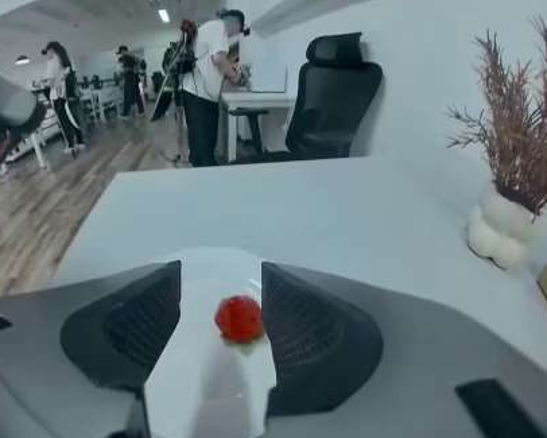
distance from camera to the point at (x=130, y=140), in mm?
Roughly 2454 mm

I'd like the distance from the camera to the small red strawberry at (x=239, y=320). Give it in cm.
Roughly 13.9 cm

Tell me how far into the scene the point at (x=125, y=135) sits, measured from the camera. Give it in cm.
Roughly 264.4 cm

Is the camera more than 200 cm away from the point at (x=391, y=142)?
No

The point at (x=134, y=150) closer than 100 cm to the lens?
No

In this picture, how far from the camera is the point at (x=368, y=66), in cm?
Roughly 76.6 cm

